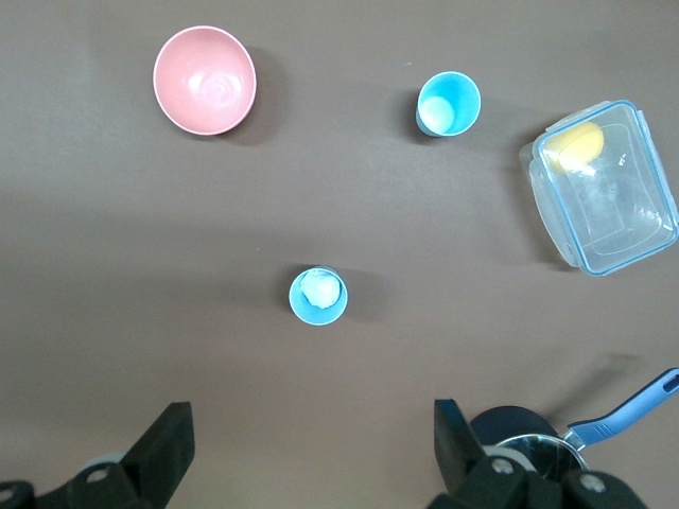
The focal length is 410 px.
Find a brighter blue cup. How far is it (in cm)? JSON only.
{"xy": [449, 101], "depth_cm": 56.2}
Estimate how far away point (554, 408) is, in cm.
63.7
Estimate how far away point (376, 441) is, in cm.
65.4
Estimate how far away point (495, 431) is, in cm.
58.9
